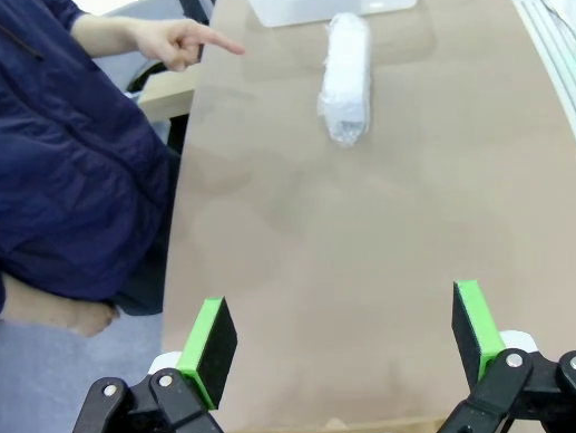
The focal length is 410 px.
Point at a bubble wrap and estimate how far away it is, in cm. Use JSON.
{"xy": [342, 106], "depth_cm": 52.0}
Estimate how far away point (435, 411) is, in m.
0.396
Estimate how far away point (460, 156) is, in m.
0.538
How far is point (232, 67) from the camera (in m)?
0.678
